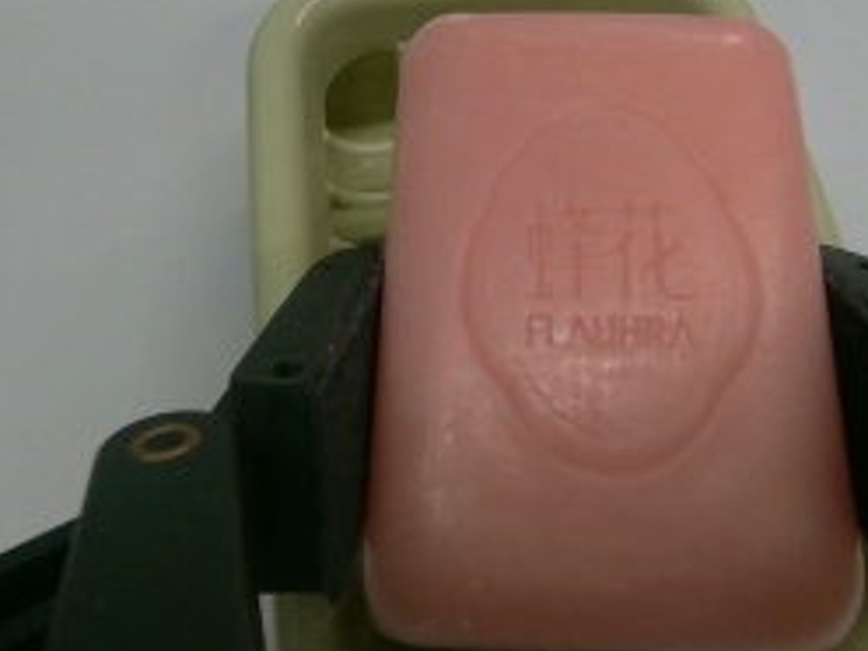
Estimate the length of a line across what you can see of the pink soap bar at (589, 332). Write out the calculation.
Real size ≈ 4.9 cm
Edge pixels: (383, 330), (827, 336)
Size in pixels = √((827 − 383)² + (336 − 330)²) = 444 px
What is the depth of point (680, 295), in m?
0.081
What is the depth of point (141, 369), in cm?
13.1
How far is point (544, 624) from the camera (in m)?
0.074
